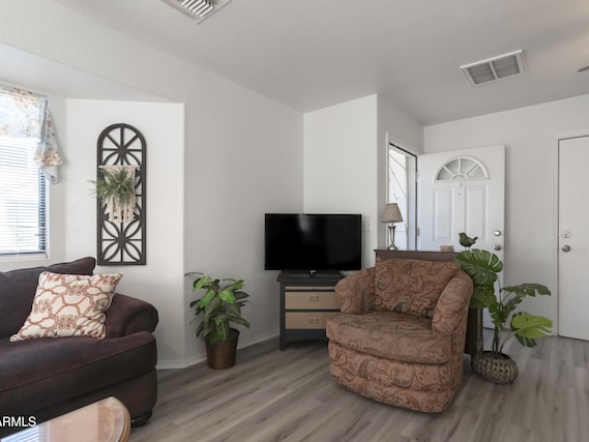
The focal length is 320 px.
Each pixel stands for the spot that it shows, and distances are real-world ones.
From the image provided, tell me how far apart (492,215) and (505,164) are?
25.7 inches

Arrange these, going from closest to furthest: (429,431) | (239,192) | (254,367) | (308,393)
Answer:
(429,431) < (308,393) < (254,367) < (239,192)

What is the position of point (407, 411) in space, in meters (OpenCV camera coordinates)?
(0.71, 1.20, 2.01)

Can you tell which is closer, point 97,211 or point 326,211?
point 97,211

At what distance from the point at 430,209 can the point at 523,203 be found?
98 centimetres

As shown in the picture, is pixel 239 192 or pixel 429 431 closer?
pixel 429 431

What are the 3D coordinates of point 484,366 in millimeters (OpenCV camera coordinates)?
(1427, 1094, 2396)

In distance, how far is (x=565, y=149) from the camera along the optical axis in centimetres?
343

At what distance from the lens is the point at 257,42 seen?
7.87 feet

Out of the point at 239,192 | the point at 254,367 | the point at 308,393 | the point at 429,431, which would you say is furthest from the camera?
the point at 239,192

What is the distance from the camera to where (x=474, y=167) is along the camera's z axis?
3769 millimetres

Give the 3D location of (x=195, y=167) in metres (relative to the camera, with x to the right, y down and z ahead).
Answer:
(-0.87, -0.47, 2.78)

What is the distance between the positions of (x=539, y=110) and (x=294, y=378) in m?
3.85

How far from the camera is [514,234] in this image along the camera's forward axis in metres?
3.69

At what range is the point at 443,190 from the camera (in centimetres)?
392

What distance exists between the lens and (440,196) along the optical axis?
12.9 feet

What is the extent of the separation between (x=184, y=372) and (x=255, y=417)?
2.97 ft

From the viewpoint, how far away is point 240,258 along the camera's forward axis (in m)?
3.16

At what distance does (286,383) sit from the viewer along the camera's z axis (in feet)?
7.82

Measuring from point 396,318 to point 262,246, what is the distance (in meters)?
1.58

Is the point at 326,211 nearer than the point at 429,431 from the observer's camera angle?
No

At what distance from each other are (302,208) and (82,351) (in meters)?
2.64

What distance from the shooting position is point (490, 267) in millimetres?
2457
